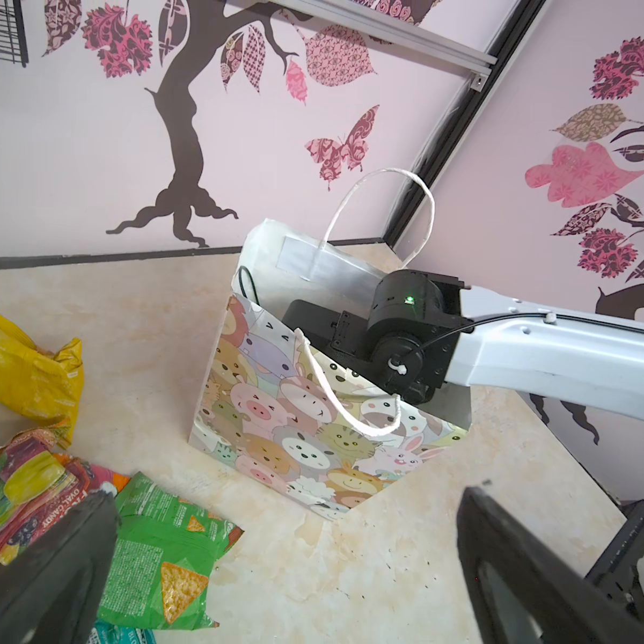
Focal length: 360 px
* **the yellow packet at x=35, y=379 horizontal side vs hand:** left
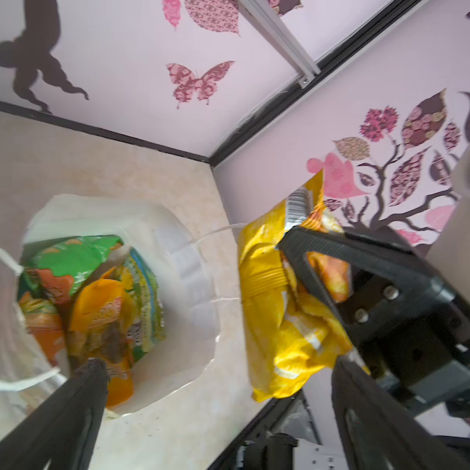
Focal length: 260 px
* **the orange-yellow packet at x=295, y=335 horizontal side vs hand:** right
